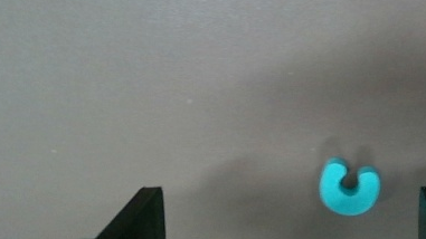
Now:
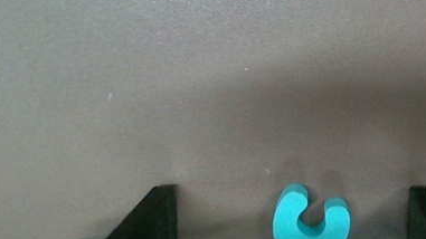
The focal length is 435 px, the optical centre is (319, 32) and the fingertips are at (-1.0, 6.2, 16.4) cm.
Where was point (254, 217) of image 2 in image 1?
[305, 184]
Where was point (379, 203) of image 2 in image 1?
[401, 167]
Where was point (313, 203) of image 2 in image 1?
[350, 171]
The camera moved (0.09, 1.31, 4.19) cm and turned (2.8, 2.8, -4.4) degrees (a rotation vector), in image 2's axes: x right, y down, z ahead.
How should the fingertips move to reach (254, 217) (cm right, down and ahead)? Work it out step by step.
Same point in image 1: (305, 184)
Lens distortion: small
With the camera's turn undone = (305, 184) rotated by (-2.8, -2.8, 4.4) degrees = (271, 206)
Parallax in x = 271 - 254 = 17 px
Pixels from centre = 271 - 319 = -48 px
Depth = (focal length * move right - pixels from centre * move ahead) / parallax = (435 * 0.09 - (-48) * 4.19) / 17 = (39.15 - (-201.12)) / 17 = 240.27 / 17 = 14.1 cm
Right of the camera = (x - centre x) * depth / focal length = (254 - 319) * 14.1 / 435 = -2.1 cm
Down from the camera = (y - centre y) * depth / focal length = (217 - 32) * 14.1 / 435 = 6.0 cm
Offset = (right, down, depth) - fingertips = (-2.1, 6.0, 14.1) - (-1.0, 6.2, 16.4) = (-1.1, -0.2, -2.3) cm
Between the fingers? yes
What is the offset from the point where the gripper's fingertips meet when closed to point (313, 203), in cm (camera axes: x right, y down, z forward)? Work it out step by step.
Same point in image 1: (350, 171)
Lens distortion: small
With the camera's turn undone = (350, 171) rotated by (-2.8, -2.8, 4.4) degrees = (317, 196)
Parallax in y = 196 - 203 = -7 px, too small to triangulate
Depth ~ 14.5 cm
Right of the camera = (x - centre x) * depth / focal length = (313 - 319) * 14.5 / 435 = -0.2 cm
Down from the camera = (y - centre y) * depth / focal length = (203 - 32) * 14.5 / 435 = 5.7 cm
Offset = (right, down, depth) - fingertips = (-0.2, 5.7, 14.5) - (-1.0, 6.2, 16.4) = (0.8, -0.5, -1.9) cm
Between the fingers? yes
